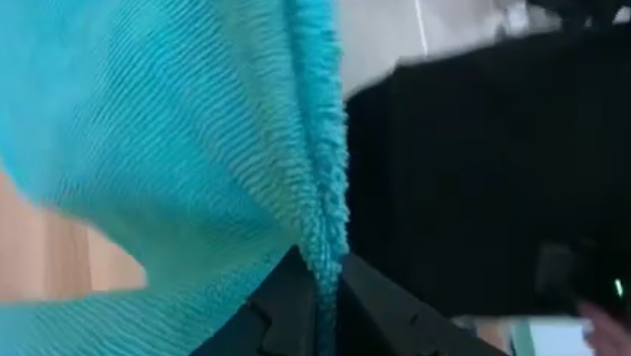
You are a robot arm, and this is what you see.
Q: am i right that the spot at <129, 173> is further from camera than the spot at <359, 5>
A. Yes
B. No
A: B
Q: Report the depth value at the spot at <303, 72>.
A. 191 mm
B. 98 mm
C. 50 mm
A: B
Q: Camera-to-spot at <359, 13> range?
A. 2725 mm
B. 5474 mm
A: A
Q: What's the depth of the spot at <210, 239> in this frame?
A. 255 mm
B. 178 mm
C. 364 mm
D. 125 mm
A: D
